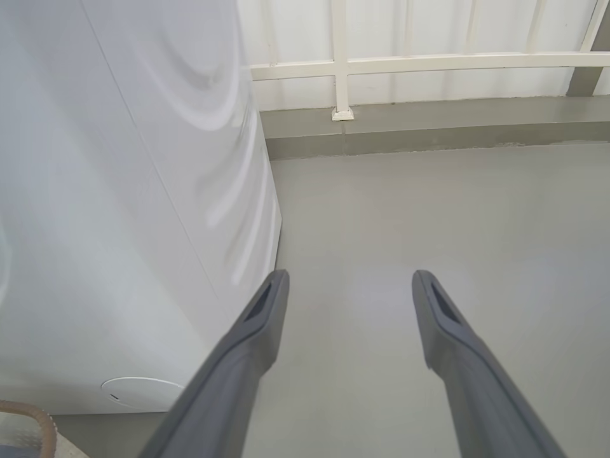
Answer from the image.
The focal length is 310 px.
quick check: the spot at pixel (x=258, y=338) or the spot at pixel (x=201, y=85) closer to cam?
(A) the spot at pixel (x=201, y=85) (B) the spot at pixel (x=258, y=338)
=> (B)
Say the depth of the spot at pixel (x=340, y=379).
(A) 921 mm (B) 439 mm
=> (B)
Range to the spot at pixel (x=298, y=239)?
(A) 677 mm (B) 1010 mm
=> (A)
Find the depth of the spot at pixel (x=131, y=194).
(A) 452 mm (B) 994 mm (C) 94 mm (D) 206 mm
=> (D)
